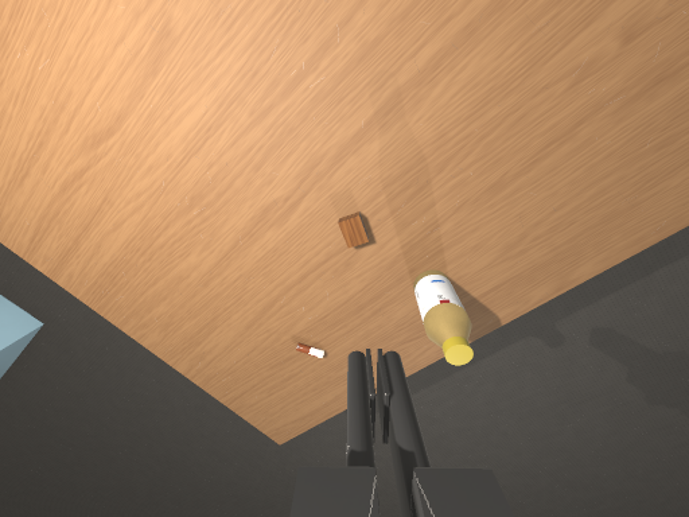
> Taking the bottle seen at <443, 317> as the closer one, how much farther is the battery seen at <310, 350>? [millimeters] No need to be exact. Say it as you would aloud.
one hundred sixty-nine millimetres
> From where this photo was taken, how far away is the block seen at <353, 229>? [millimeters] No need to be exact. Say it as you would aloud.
three hundred ninety-six millimetres
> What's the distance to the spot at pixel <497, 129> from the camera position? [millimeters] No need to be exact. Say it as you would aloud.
three hundred fifty-one millimetres
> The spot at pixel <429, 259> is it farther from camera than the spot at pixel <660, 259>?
no
